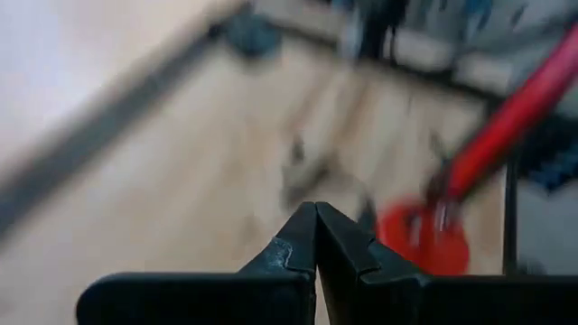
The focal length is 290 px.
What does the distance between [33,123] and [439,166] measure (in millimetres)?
837

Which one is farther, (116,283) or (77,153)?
(77,153)

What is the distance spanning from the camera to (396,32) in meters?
0.67

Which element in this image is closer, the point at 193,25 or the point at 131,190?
the point at 131,190

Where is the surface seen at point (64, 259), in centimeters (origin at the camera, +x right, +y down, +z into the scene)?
(-35.3, 14.8, 45.1)

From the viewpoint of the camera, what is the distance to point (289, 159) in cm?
59.1

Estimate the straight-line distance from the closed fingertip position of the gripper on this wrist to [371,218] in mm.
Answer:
445

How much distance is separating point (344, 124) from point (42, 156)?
1.981ft

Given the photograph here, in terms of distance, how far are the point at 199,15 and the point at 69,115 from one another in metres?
0.48

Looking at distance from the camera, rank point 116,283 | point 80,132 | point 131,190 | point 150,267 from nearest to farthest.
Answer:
1. point 116,283
2. point 150,267
3. point 131,190
4. point 80,132

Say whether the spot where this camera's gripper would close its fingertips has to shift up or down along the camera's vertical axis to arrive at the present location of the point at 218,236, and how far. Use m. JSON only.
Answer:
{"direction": "down", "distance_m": 0.101}

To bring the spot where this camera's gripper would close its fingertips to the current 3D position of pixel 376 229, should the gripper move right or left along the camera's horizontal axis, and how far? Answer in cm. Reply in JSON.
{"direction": "right", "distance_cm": 13.9}

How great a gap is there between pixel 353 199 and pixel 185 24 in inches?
27.45

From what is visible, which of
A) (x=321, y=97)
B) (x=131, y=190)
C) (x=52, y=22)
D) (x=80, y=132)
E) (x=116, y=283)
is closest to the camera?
(x=116, y=283)

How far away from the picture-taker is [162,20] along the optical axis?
845 millimetres

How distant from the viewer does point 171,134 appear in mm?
607

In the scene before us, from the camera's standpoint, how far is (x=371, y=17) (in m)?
0.66

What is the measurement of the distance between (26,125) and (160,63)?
305 millimetres

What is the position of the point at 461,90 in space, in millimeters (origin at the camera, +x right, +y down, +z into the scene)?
(445, -194, 758)

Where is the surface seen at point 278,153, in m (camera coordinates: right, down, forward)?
(-0.025, -0.024, 0.599)

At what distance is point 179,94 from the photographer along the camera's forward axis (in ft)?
2.23

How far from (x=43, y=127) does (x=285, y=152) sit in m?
0.49

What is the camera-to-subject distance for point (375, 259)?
0.06 meters

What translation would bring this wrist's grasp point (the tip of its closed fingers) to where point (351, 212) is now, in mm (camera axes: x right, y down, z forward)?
(100, 67, 420)

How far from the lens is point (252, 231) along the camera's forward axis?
49.7cm

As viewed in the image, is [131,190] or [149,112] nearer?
[131,190]

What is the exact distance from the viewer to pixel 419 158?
2.035 feet
